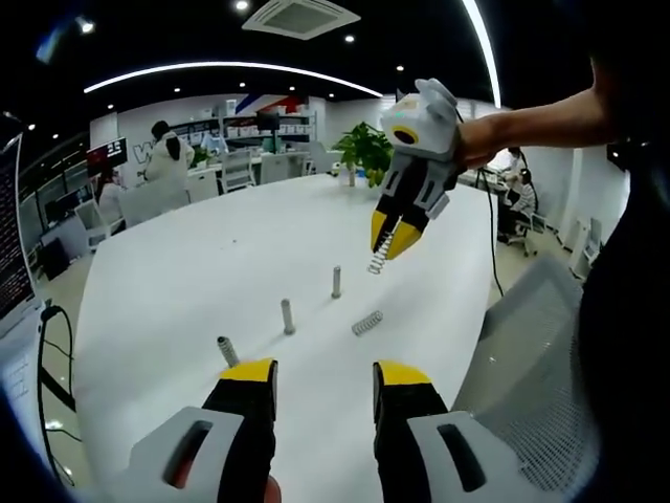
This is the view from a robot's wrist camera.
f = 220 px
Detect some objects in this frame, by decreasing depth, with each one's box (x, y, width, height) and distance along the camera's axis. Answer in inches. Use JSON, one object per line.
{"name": "black computer monitor", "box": [256, 111, 24, 21], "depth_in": 138.3}
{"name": "green potted plant", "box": [189, 146, 21, 23], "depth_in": 110.4}
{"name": "white office chair", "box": [221, 150, 35, 44], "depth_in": 107.1}
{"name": "white office chair", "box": [306, 141, 35, 34], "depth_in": 78.0}
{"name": "white office chair", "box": [119, 176, 70, 51], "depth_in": 33.7}
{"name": "green potted plant", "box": [333, 122, 60, 66], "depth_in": 30.8}
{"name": "metal bolt", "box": [332, 266, 9, 33], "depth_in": 14.5}
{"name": "metal bolt", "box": [281, 299, 14, 36], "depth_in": 11.7}

